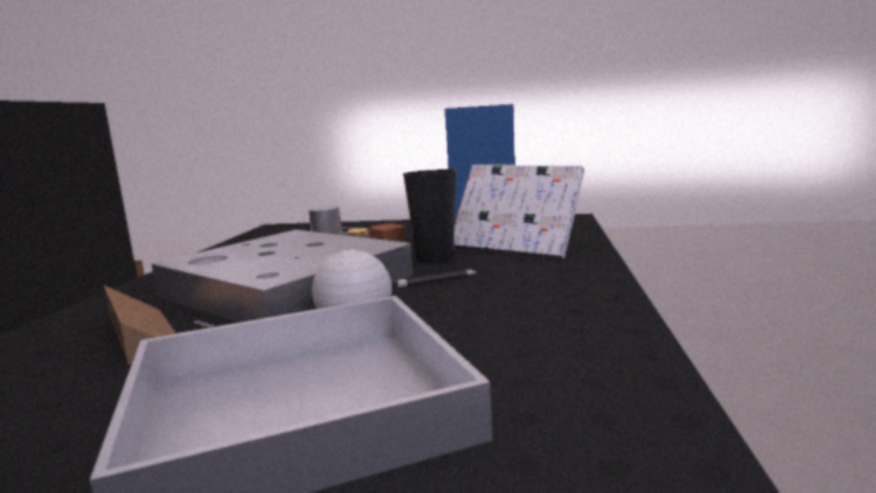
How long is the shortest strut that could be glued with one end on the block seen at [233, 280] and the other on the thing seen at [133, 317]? about 0.02m
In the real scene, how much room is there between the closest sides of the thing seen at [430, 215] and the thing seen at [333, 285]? about 0.17m
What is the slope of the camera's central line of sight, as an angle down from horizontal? about 13°
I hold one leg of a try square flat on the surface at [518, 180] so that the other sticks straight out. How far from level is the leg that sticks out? about 34°
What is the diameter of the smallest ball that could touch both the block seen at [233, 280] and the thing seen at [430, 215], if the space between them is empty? about 0.04m
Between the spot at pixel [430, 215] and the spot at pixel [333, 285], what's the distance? about 0.23m
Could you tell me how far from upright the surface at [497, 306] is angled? about 90°
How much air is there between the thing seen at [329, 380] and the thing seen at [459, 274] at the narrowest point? about 0.13m
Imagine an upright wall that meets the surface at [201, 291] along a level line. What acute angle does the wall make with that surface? about 0°
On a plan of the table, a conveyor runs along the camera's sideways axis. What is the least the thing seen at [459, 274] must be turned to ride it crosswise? about 72°
